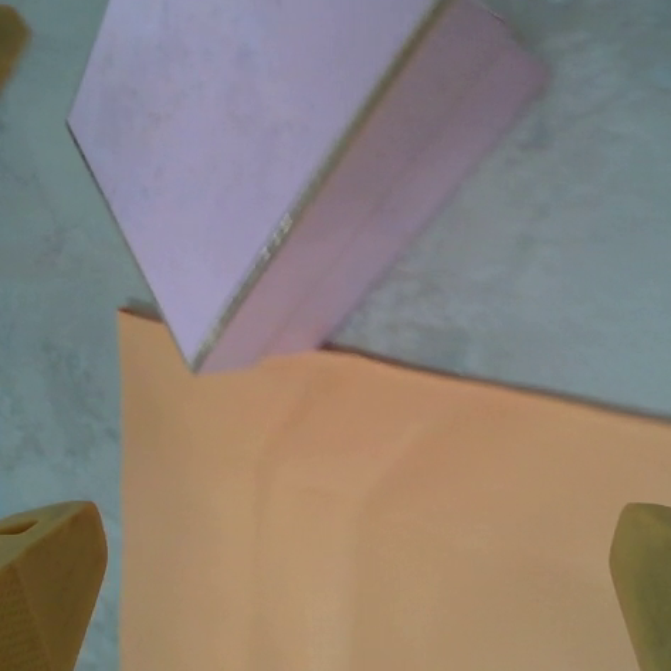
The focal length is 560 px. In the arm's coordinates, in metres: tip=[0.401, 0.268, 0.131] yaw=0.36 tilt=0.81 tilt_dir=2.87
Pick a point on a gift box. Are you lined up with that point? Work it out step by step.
Gift box: at (257, 145)
Spot straight below the gripper: (590, 425)
Offset right in the image: about -0.079 m
Offset up in the image: about 0.089 m
Image right, in the arm's axes = (cos(yaw), sin(yaw)) = (cos(0.36), sin(0.36)) = (0.936, 0.352)
Image up, in the arm's axes = (-sin(yaw), cos(yaw)) = (-0.352, 0.936)
Move = offset right * image right + offset up * image up = -0.079 * (0.936, 0.352) + 0.089 * (-0.352, 0.936) = (-0.105, 0.055) m
Target = tip + move = (0.401, 0.268) + (-0.105, 0.055) = (0.296, 0.323) m
Length of the move = sqrt((-0.105)^2 + 0.055^2) = 0.119 m
Lined up (within 0.02 m)? 0.119 >= 0.02, so no
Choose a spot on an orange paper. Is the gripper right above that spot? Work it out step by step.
Orange paper: at (443, 529)
Spot straight below the gripper: (590, 425)
Offset right in the image: about -0.057 m
Offset up in the image: about -0.048 m
Image right, in the arm's axes = (cos(yaw), sin(yaw)) = (cos(0.36), sin(0.36)) = (0.936, 0.352)
Image up, in the arm's axes = (-sin(yaw), cos(yaw)) = (-0.352, 0.936)
Move = offset right * image right + offset up * image up = -0.057 * (0.936, 0.352) + (-0.048) * (-0.352, 0.936) = (-0.036, -0.065) m
Target = tip + move = (0.401, 0.268) + (-0.036, -0.065) = (0.365, 0.203) m
Length of the move = sqrt((-0.036)^2 + (-0.065)^2) = 0.074 m
Lined up (within 0.02 m)? 0.074 >= 0.02, so no
